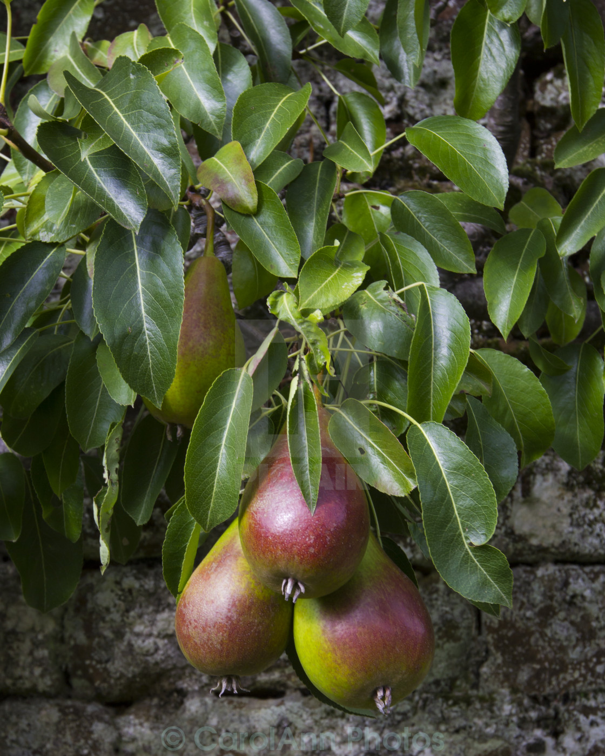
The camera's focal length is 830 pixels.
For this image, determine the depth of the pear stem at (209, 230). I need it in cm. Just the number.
49.7
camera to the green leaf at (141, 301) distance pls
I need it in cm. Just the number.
43.1
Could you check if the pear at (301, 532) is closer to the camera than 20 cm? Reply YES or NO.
NO.
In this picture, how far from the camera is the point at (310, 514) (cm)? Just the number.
39.5
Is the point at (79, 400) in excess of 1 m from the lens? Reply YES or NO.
NO.
